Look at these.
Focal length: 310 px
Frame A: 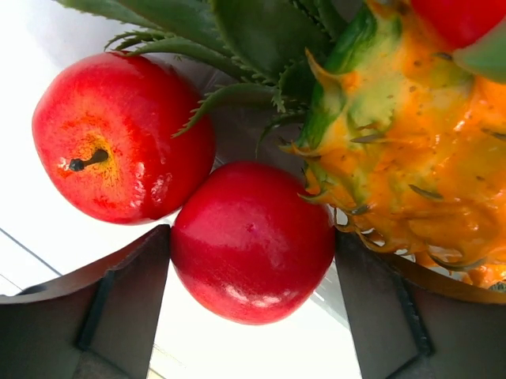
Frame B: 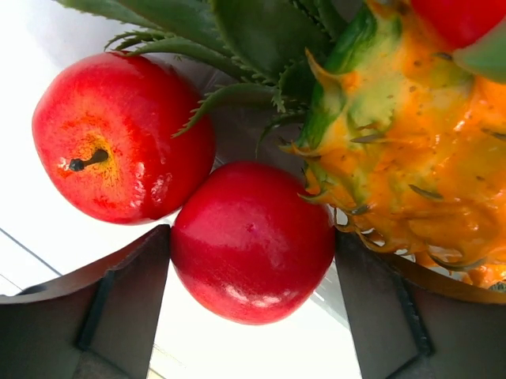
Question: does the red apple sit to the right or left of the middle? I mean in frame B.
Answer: left

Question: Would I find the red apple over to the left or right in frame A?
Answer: left

